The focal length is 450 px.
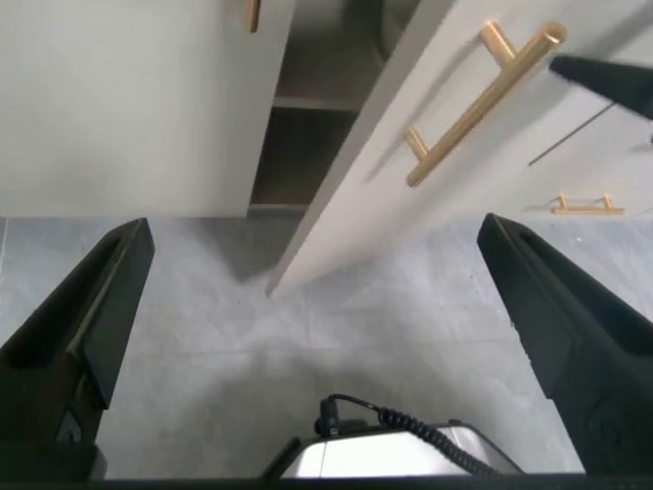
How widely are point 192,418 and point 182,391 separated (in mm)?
48

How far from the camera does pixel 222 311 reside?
31.27 inches

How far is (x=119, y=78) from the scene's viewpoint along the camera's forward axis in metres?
0.40

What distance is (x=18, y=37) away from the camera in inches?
13.50

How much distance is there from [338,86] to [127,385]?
58.2 cm

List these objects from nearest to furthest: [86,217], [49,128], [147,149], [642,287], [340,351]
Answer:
[49,128]
[147,149]
[86,217]
[340,351]
[642,287]

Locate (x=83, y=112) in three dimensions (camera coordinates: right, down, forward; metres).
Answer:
(-0.257, -0.140, 0.440)

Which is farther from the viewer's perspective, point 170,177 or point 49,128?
point 170,177

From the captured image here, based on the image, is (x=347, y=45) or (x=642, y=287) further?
(x=642, y=287)

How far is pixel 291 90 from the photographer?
52.1 cm

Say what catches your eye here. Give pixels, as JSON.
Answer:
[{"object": "ajar door", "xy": [397, 136]}]

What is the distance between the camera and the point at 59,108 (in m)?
0.43

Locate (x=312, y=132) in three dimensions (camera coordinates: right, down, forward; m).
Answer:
(-0.031, -0.211, 0.832)

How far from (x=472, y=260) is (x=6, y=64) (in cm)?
89.7

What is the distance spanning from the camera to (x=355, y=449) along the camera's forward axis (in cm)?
54.9

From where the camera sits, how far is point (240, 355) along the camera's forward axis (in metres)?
0.78

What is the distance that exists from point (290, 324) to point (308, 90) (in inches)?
17.59

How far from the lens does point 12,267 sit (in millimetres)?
711
